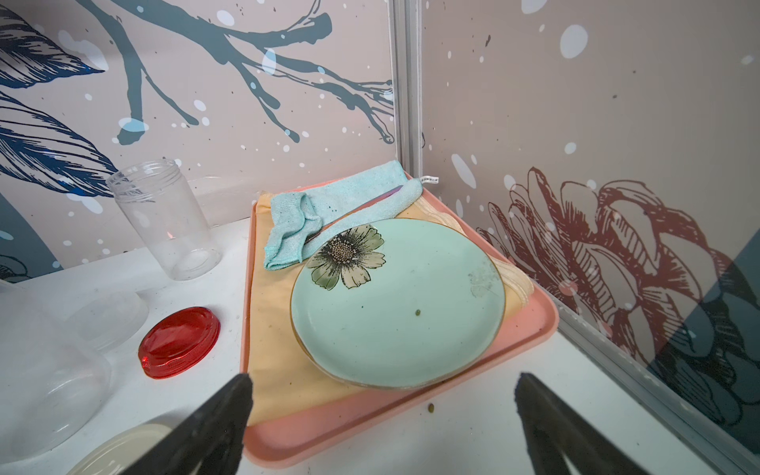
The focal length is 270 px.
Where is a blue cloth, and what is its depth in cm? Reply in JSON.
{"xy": [307, 210], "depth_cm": 38.8}
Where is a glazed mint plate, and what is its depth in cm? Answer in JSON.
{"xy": [397, 301], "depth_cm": 25.7}
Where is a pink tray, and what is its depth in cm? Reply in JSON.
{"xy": [283, 441], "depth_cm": 18.1}
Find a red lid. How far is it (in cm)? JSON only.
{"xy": [178, 342], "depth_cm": 24.1}
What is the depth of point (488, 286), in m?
0.248
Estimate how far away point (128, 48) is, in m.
0.333
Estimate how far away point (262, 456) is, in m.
0.173
